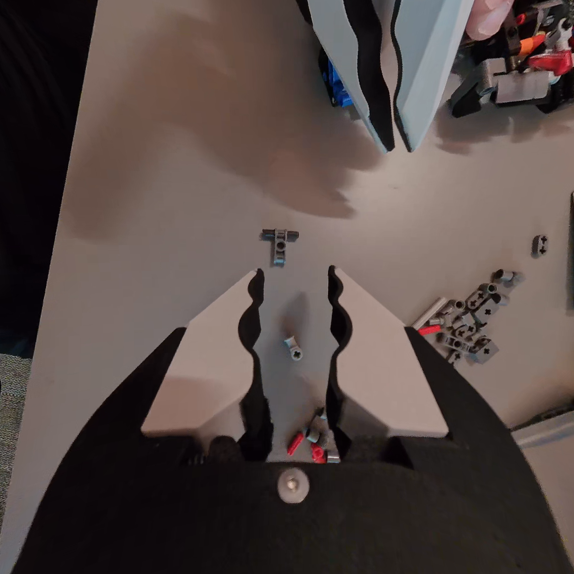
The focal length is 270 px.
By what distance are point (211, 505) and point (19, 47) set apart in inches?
13.81

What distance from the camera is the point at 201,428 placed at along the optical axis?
0.062m

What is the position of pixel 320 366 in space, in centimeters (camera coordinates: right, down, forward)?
(2.3, 5.5, 18.6)

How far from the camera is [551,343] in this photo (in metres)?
0.192

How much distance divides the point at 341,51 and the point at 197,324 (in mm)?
131

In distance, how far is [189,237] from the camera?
7.19 inches

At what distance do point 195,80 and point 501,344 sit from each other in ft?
0.908

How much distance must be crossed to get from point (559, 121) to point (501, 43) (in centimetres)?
7.5

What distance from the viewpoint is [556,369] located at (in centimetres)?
19.2

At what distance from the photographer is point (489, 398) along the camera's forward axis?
0.625 ft

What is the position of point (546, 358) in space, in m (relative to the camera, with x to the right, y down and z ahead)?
(0.191, 0.053, 0.192)

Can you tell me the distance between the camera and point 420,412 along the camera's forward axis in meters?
0.064

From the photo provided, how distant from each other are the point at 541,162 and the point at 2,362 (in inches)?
52.99

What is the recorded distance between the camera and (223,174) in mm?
183

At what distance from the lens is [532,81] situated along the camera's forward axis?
159 millimetres

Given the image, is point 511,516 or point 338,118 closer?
point 511,516

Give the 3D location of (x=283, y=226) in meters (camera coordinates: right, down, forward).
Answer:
(-0.002, -0.041, 0.185)

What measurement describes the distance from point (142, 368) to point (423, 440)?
0.075 metres

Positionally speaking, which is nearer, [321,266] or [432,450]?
[432,450]

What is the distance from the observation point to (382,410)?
6.5 cm
